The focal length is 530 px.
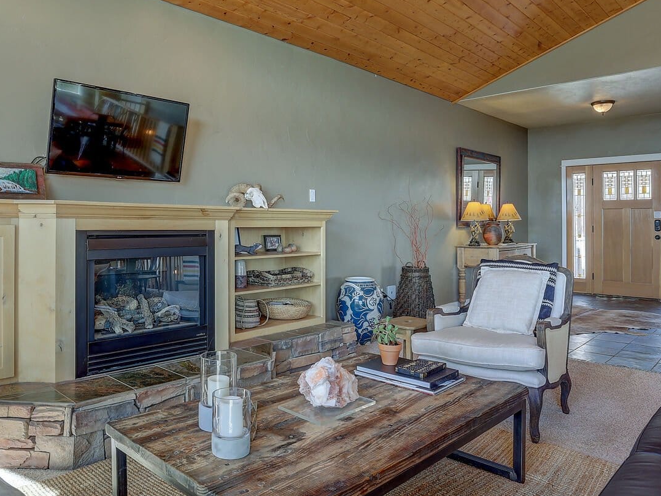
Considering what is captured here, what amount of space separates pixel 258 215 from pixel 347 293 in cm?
129

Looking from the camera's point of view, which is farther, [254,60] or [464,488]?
[254,60]

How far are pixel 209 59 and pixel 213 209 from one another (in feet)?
4.01

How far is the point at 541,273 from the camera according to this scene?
3390mm

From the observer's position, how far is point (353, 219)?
5.03 meters

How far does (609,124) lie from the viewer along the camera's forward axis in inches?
305

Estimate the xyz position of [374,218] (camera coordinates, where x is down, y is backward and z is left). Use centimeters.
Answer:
(-30, -527, -41)

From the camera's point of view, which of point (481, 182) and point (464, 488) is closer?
point (464, 488)

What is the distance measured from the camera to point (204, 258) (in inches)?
128

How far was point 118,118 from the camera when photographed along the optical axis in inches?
119

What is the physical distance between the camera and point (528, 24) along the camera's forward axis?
4.99 m

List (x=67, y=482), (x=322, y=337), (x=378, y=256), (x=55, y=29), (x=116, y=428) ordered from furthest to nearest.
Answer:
(x=378, y=256) > (x=322, y=337) > (x=55, y=29) > (x=67, y=482) > (x=116, y=428)

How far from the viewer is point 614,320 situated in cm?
622

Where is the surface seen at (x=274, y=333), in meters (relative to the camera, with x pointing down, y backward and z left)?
(0.60, -3.76, 0.40)

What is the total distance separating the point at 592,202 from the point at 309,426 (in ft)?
24.0

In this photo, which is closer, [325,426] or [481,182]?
[325,426]

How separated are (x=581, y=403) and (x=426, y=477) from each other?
1551 mm

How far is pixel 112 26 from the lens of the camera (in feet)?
10.1

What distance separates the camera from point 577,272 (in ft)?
26.8

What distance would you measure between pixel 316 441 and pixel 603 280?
7370 mm

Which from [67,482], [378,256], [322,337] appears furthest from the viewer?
[378,256]

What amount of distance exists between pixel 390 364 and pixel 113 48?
2469mm

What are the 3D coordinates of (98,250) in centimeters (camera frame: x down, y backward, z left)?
(2, -270, 123)
